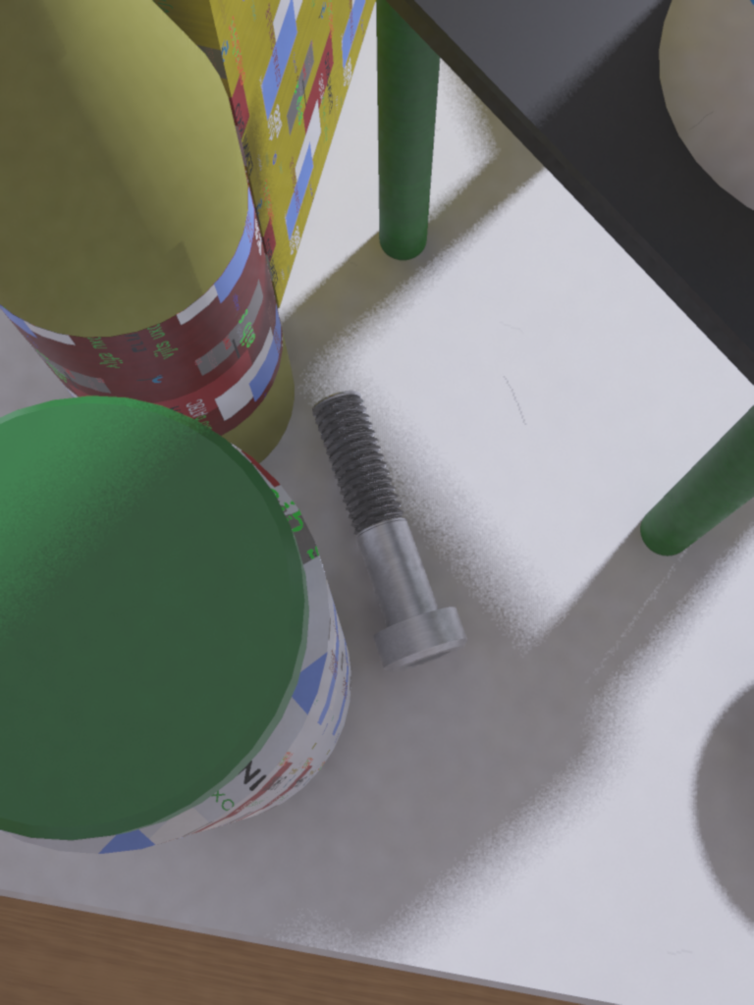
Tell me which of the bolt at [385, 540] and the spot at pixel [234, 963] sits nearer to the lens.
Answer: The bolt at [385, 540].
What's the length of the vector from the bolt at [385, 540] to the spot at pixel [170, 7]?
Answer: Roughly 0.147 m.
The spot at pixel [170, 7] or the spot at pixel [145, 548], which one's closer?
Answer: The spot at pixel [145, 548].
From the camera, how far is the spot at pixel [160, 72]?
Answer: Roughly 0.177 m.
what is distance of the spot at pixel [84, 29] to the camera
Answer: Roughly 0.159 m.
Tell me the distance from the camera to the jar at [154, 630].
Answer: Roughly 0.170 m.
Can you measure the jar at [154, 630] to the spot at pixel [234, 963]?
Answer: Roughly 0.935 m.
